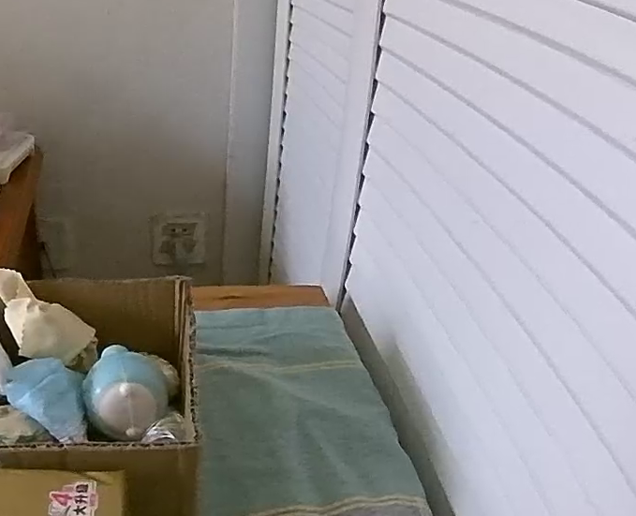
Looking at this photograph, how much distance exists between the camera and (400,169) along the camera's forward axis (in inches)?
18.54

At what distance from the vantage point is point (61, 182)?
994mm

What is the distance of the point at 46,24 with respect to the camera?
0.88m

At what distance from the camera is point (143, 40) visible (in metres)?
0.93

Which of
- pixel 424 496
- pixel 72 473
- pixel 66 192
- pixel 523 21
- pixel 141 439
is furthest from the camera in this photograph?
pixel 66 192

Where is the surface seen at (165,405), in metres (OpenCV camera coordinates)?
(-0.079, 0.076, 0.352)

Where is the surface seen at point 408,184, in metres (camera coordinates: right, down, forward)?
(0.060, -0.049, 0.457)

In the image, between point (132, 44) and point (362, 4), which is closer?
point (362, 4)

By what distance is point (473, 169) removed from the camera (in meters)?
0.37

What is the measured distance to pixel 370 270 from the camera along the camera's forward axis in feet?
1.74

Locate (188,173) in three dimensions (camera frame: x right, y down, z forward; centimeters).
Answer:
(-18.9, -12.9, 104.5)

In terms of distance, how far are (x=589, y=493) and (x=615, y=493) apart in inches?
0.70

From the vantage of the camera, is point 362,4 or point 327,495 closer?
point 327,495

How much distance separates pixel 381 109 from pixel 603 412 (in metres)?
0.30

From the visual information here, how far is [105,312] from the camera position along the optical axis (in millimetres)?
401

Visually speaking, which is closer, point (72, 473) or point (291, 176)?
point (72, 473)

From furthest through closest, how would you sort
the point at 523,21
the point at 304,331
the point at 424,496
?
the point at 304,331 > the point at 424,496 > the point at 523,21

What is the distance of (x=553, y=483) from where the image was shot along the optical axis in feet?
0.94

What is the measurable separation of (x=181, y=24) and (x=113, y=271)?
408 millimetres

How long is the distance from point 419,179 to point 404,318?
0.306 feet

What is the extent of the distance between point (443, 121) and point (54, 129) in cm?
71.3

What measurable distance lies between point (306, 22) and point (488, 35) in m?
0.51

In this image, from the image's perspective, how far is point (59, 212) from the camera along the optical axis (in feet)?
3.33
